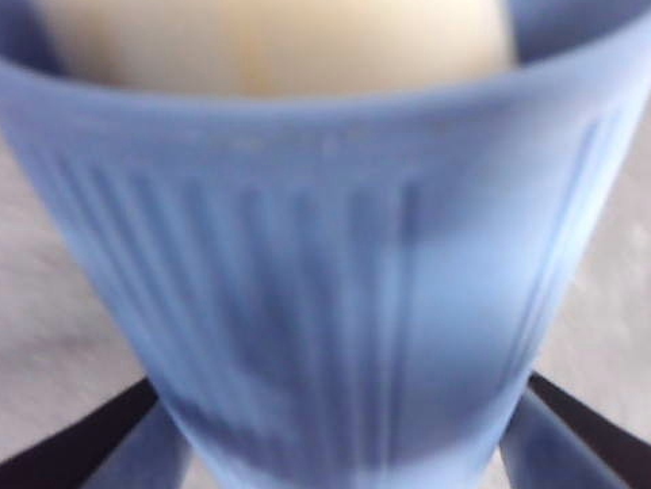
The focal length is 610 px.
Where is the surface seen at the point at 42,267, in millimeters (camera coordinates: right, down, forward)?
(-80, 7, 177)

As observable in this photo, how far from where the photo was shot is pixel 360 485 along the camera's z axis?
0.093m

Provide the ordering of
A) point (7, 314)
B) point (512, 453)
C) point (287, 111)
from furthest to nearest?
point (7, 314)
point (512, 453)
point (287, 111)

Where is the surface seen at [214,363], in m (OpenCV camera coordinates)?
(-0.015, 0.016, 0.081)

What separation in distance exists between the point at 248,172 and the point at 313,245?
0.44 inches

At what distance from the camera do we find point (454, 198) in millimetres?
68

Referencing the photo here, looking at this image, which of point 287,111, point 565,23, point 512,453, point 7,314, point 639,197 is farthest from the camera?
point 639,197

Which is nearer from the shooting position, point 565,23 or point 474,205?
point 474,205

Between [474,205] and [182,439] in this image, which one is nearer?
[474,205]

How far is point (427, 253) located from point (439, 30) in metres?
0.058

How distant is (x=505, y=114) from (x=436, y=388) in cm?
3.9

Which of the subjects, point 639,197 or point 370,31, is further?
point 639,197

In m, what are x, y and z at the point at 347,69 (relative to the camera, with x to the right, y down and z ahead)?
(0.004, -0.034, 0.119)

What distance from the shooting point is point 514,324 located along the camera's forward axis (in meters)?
0.084

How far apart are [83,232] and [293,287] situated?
2.6 centimetres

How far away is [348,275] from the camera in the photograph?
0.071 meters

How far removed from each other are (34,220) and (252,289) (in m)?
0.122

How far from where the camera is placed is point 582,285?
1.259ft

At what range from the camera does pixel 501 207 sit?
0.071 metres

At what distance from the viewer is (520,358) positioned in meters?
0.092

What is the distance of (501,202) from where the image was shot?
2.76 inches

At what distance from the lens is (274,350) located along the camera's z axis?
3.03 inches
